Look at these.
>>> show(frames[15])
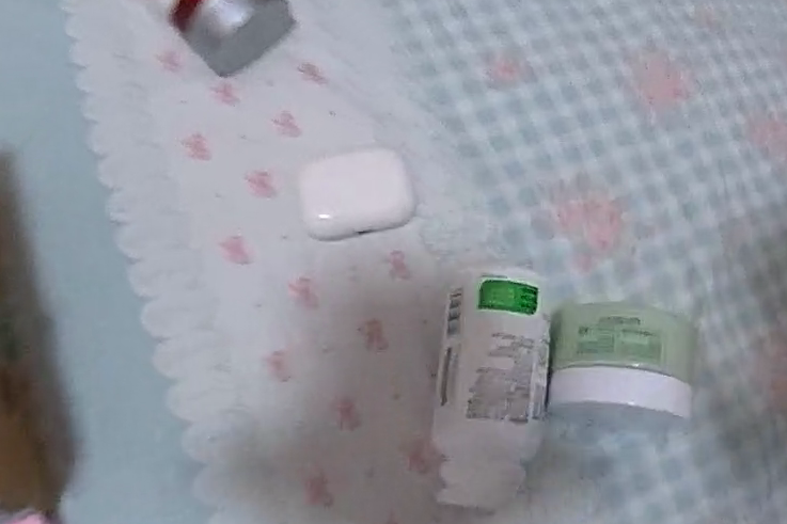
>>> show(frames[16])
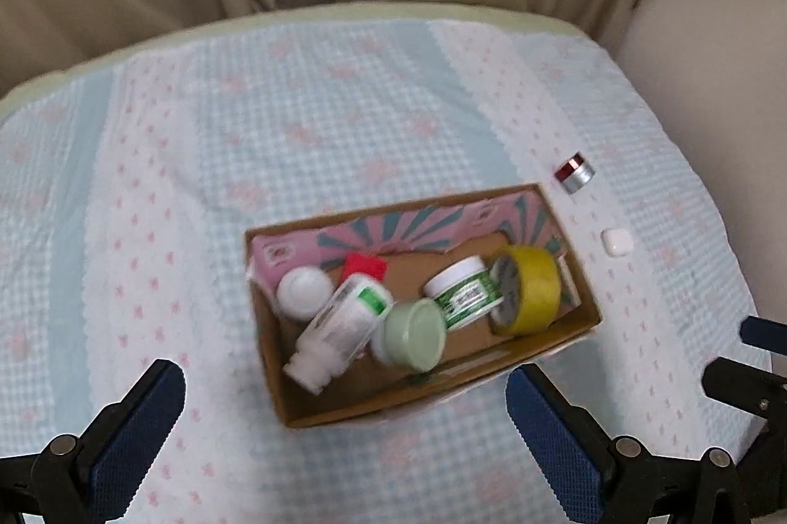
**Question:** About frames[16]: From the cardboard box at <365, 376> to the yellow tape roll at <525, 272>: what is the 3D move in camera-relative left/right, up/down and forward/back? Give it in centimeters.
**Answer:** 15.2 centimeters to the right, 10.7 centimeters up and 3.7 centimeters back

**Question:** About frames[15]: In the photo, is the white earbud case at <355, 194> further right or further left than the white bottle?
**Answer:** left

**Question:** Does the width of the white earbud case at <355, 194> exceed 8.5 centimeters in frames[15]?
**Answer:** no

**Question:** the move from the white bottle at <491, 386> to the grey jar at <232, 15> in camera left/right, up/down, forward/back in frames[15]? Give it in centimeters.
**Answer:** 12.6 centimeters to the left, 18.4 centimeters up and 1.3 centimeters forward

